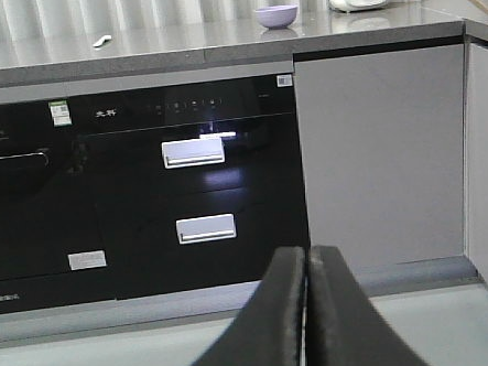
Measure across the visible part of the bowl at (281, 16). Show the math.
Physical size: about 11.6 cm
Endpoints: (257, 18), (296, 16)
Size in pixels = sqrt((296 - 257)^2 + (18 - 16)^2) = 39 px
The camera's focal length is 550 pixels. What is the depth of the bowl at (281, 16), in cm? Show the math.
Distance = focal length * physical size / size in pixels = 550 * 11.6 / 39 = 163.6 cm
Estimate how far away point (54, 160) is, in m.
1.483
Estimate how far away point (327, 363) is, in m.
0.080
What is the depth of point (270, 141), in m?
1.525
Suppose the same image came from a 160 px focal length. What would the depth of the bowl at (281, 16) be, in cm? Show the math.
Distance = focal length * physical size / size in pixels = 160 * 11.6 / 39 = 47.6 cm
